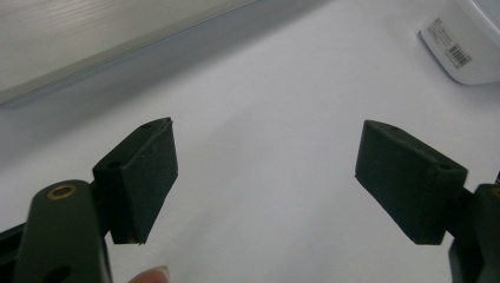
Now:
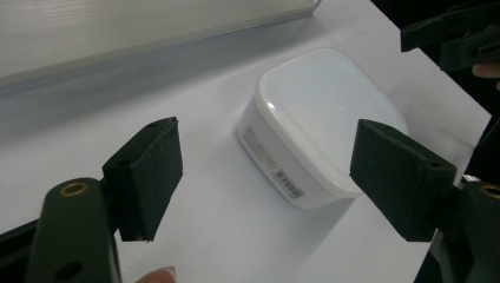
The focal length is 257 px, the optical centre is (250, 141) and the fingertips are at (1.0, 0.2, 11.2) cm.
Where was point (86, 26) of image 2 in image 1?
[93, 22]
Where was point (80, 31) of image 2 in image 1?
[88, 28]
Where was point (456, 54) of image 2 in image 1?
out of view
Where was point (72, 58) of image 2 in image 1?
[84, 56]
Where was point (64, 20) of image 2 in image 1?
[71, 20]
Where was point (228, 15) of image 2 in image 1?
out of view
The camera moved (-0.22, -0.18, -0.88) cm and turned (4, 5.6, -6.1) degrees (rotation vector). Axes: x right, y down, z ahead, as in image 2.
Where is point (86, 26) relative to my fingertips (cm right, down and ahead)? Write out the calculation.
In image 1: (93, 22)
Lens distortion: small
Corrected for the turn = (93, 22) rotated by (-4, -5.6, 6.1) degrees = (76, 19)
Shift in x = 76 − 86 = -10 px
Pixels from centre = 76 − 250 = -174 px
Depth = (focal length × move right − pixels from centre × move ahead) / shift = (257 × (-0.22) − (-174) × (-0.88)) / (-10) = (-56.54 − 153.12) / (-10) = -209.66 / (-10) = 21.0 cm
Right of the camera = (x − centre x) × depth / focal length = (86 − 250) × 21.0 / 257 = -13.4 cm
Down from the camera = (y − centre y) × depth / focal length = (26 − 141) × 21.0 / 257 = -9.4 cm
Offset = (right, down, depth) − fingertips = (-13.4, -9.4, 21.0) − (1.0, 0.2, 11.2) = (-14.4, -9.6, 9.8) cm
Between the fingers? no
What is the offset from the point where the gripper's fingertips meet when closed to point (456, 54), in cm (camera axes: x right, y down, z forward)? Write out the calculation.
In image 1: out of view, so can't triangulate
Estimated depth ≈ 21.5 cm
Right of the camera ≈ 17.5 cm
Down from the camera ≈ -7.4 cm
Offset = (right, down, depth) − fingertips = (17.5, -7.4, 21.5) − (1.0, 0.2, 11.2) = (16.5, -7.6, 10.3) cm
Between the fingers? no
